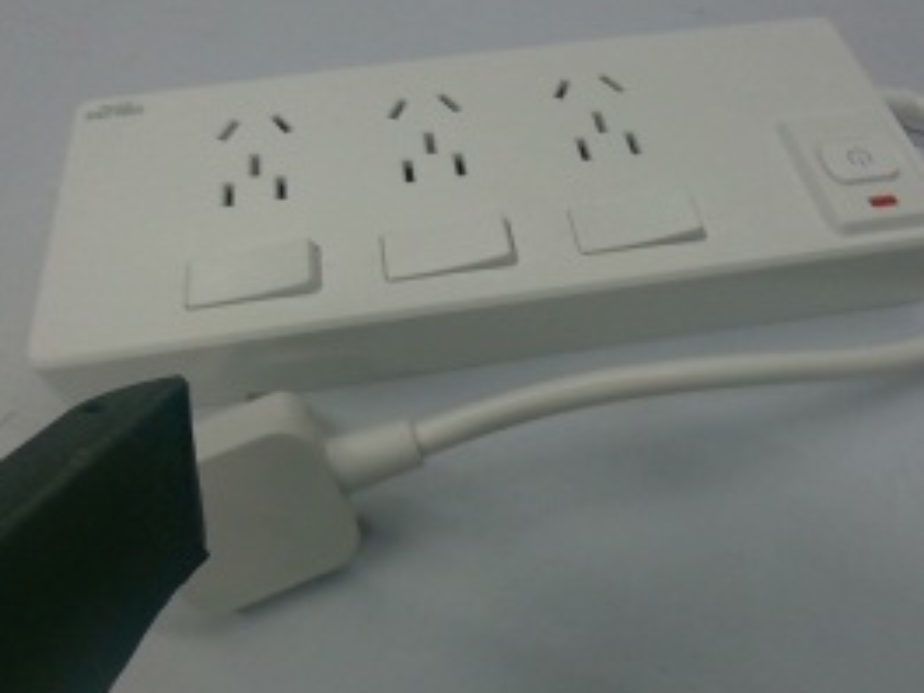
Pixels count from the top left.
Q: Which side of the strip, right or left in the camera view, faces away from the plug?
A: right
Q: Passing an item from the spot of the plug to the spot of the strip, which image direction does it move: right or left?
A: right
